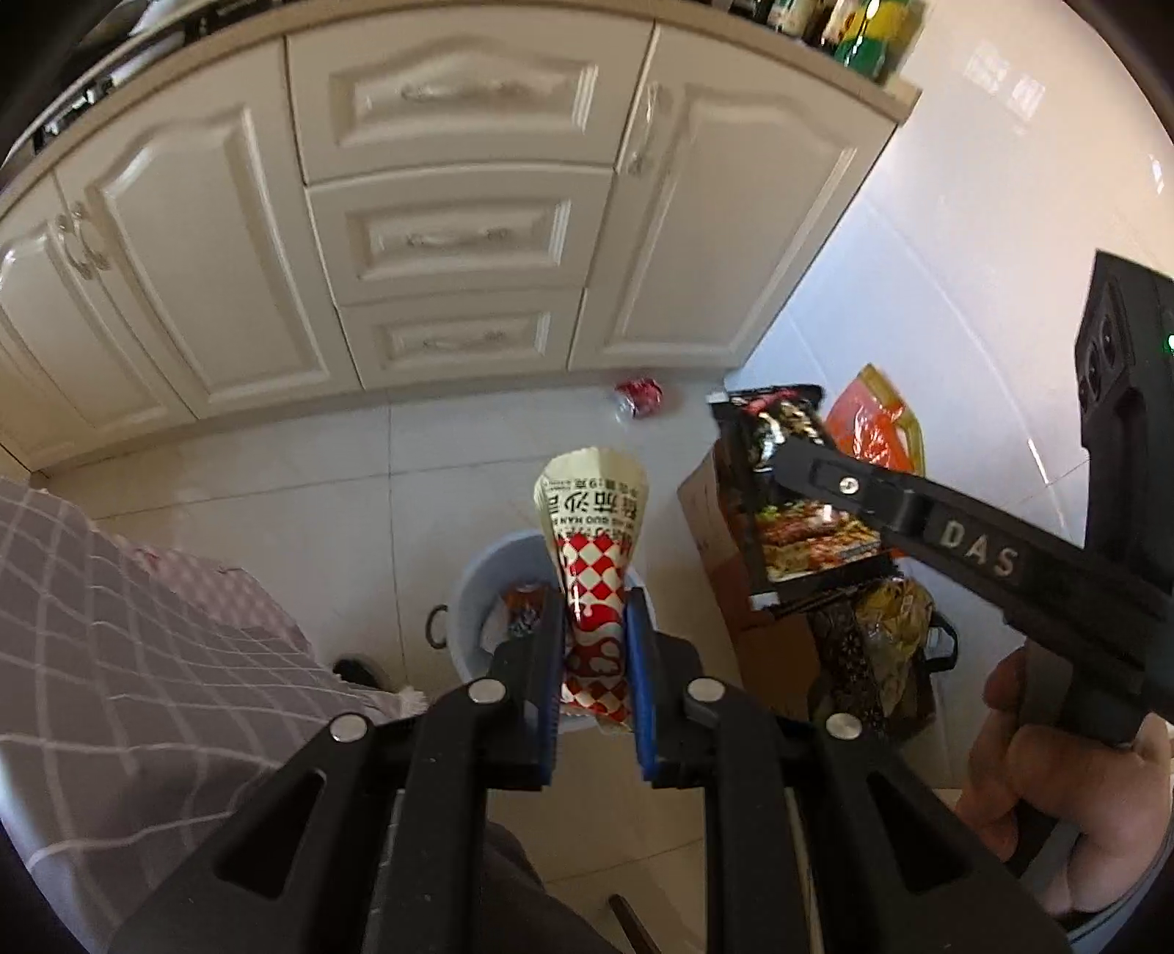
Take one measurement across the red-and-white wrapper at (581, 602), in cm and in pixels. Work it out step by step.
Real size ≈ 6.9 cm
Edges: (574, 705), (594, 448)
Size in the image = sqrt((594 - 574)^2 + (705 - 448)^2) = 258 px
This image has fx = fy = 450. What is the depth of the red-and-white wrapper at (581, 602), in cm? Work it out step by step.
Depth = focal length * real size / size in the image = 450 * 6.9 / 258 = 12.0 cm
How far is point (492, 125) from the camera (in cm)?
39.0
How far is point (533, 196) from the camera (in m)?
0.500
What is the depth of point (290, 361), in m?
0.649
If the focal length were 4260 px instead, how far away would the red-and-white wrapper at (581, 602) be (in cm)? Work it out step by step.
Depth = focal length * real size / size in the image = 4260 * 6.9 / 258 = 113.9 cm
